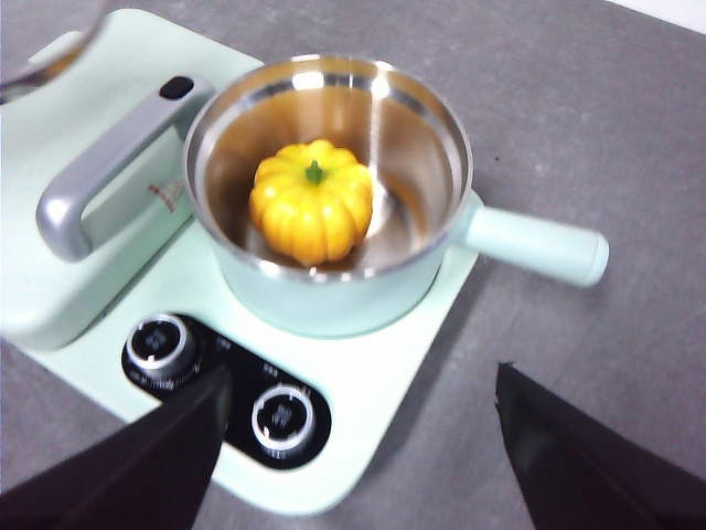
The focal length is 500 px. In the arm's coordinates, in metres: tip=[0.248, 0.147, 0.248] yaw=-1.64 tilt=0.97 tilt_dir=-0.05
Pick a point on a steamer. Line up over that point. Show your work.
Steamer: pixel (359, 300)
Going straight down, the gripper lands at: (368, 515)
Gap right in the picture ≈ -0.004 m
Gap up in the picture ≈ 0.086 m
Picture right, in the arm's axes = (cos(yaw), sin(yaw)) = (cos(-1.64), sin(-1.64)) = (-0.069, -0.998)
Picture up, in the arm's axes = (-sin(yaw), cos(yaw)) = (0.998, -0.069)
Move = gap right · picture right + gap up · picture up = -0.004 · (-0.069, -0.998) + 0.086 · (0.998, -0.069) = (0.086, -0.002) m
New position = tip + move = (0.248, 0.147) + (0.086, -0.002) = (0.334, 0.145) m
Distance to move = √(0.086² + (-0.002)²) = 0.086 m
Already lined up (within 0.02 m)? 0.086 ≥ 0.02, so no
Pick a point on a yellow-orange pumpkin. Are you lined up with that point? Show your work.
Yellow-orange pumpkin: pixel (311, 200)
Going straight down, the gripper lands at: (368, 515)
Gap right in the picture ≈ -0.032 m
Gap up in the picture ≈ 0.150 m
Picture right, in the arm's axes = (cos(yaw), sin(yaw)) = (cos(-1.64), sin(-1.64)) = (-0.069, -0.998)
Picture up, in the arm's axes = (-sin(yaw), cos(yaw)) = (0.998, -0.069)
Move = gap right · picture right + gap up · picture up = -0.032 · (-0.069, -0.998) + 0.150 · (0.998, -0.069) = (0.152, 0.022) m
New position = tip + move = (0.248, 0.147) + (0.152, 0.022) = (0.400, 0.169) m
Distance to move = √(0.152² + 0.022²) = 0.154 m
Lined up (within 0.02 m)? 0.154 ≥ 0.02, so no
